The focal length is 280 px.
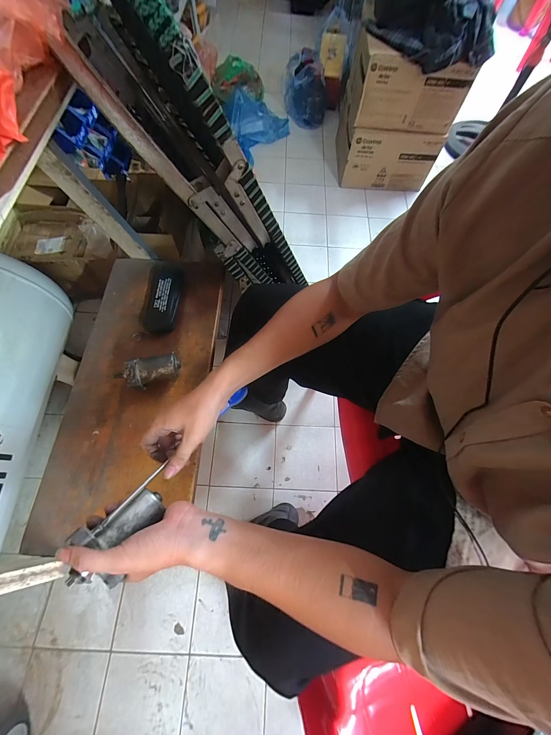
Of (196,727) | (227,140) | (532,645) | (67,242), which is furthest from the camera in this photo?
(67,242)

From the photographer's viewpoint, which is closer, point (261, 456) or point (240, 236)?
point (240, 236)

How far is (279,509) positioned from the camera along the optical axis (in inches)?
30.52

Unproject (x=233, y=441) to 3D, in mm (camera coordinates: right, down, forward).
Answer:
(-137, 240, 910)

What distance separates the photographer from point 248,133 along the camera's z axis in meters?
1.430

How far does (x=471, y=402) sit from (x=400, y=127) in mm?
1244

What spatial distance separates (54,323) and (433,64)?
1352mm

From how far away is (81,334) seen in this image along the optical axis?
104.8cm

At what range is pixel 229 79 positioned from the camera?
1445mm

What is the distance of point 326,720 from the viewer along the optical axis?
38.0 cm

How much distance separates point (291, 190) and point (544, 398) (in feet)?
4.714

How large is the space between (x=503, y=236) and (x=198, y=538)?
1.320 feet

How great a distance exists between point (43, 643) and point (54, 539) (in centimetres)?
53.5

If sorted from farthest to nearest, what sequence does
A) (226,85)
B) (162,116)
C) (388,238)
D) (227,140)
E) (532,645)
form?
(226,85) → (162,116) → (227,140) → (388,238) → (532,645)

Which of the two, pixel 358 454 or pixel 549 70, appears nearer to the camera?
pixel 358 454

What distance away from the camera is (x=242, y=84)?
1428 millimetres

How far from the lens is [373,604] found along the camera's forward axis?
0.279 m

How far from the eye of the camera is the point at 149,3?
0.912 feet

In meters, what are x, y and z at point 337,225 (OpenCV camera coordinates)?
(0.277, -0.634, 1.247)

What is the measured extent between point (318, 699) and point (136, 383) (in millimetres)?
556

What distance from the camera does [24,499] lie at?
81.9 cm

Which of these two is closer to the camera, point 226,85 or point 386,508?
point 386,508

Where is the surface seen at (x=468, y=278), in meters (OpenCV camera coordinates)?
(0.185, -0.086, 0.268)
